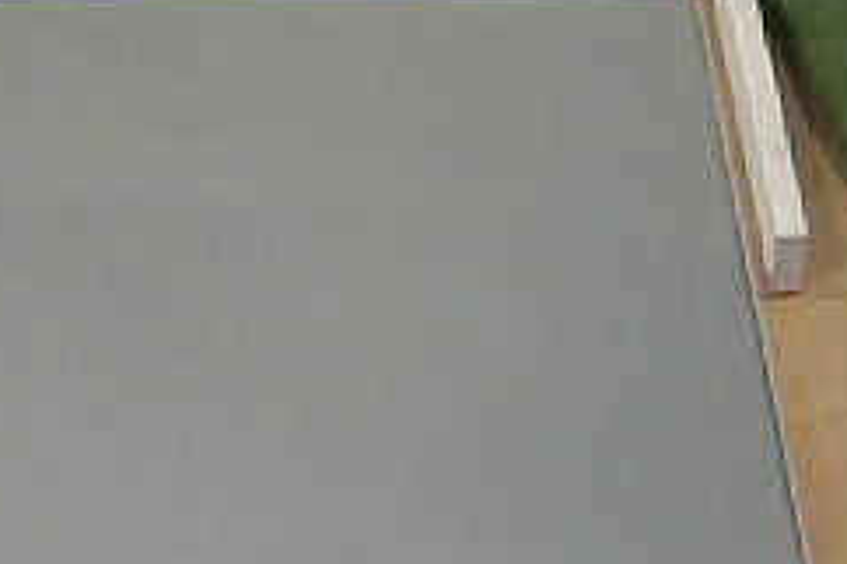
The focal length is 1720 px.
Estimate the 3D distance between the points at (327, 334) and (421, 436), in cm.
17.4
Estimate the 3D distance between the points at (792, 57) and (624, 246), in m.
0.337
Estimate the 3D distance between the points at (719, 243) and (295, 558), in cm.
58.1
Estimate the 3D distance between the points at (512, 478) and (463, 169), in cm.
43.0
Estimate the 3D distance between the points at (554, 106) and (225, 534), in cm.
69.7
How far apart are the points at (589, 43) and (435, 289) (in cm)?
42.3
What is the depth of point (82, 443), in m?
1.662
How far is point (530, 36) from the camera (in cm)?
207.7
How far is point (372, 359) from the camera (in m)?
1.742
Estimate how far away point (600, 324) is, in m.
1.756
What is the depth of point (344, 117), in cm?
194.2
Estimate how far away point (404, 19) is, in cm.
207.9
